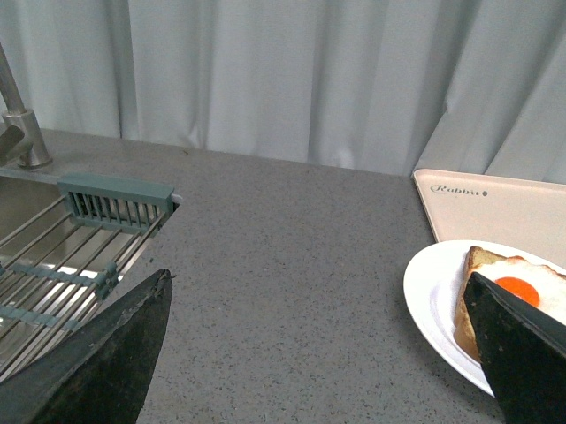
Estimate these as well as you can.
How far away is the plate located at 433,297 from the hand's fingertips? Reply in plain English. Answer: From the fingertips, the distance to the plate located at 433,297 comes to 33.9 centimetres.
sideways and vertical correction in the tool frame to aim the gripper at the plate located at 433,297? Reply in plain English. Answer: Aligning the claw with the plate located at 433,297 in the gripper's own frame takes 16.0 centimetres to the right and 20.5 centimetres down.
